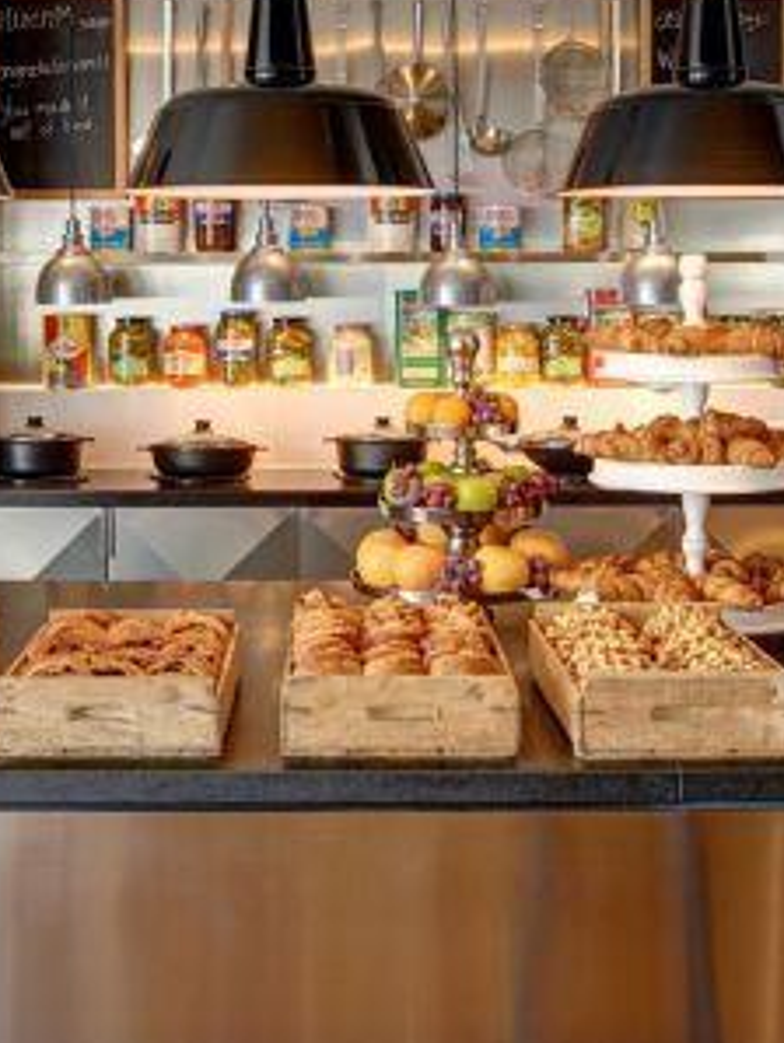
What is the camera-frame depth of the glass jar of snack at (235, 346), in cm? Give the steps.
Edge pixels: (237, 306), (237, 386)
Actual size across the view ≈ 26.0 cm
Size in pixels = 386 − 306 = 80 px
Focal length ≈ 2110 px
Depth = focal length × actual size / size in pixels = 2110 × 26.0 / 80 = 685.8 cm
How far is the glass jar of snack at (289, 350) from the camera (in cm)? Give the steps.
Edge pixels: (292, 316), (292, 385)
Actual size across the view ≈ 22.6 cm
Size in pixels = 385 − 316 = 69 px
Depth = focal length × actual size / size in pixels = 2110 × 22.6 / 69 = 691.1 cm
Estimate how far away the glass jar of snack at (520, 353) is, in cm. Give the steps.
Edge pixels: (517, 321), (517, 385)
Actual size across the view ≈ 20.9 cm
Size in pixels = 385 − 321 = 64 px
Depth = focal length × actual size / size in pixels = 2110 × 20.9 / 64 = 689.0 cm
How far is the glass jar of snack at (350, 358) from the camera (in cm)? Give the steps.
Edge pixels: (353, 320), (353, 386)
Actual size across the view ≈ 21.7 cm
Size in pixels = 386 − 320 = 66 px
Depth = focal length × actual size / size in pixels = 2110 × 21.7 / 66 = 693.7 cm
